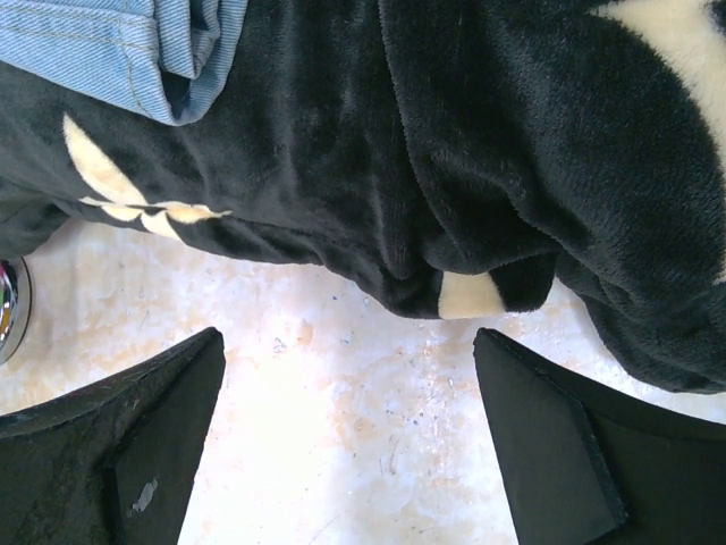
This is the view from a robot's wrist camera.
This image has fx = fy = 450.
Tell me how far into the scene point 415,518 sits, measured from the camera.
Answer:
about 31.4cm
Could you estimate how far point 555,471 is from the camera?
Answer:
about 9.1cm
Is the camera closer to point 649,125 than to point 630,338? (yes/no)
Answer:
yes
Measured from the camera, is point 47,284 farther than point 723,408? (yes/no)
Answer:
yes
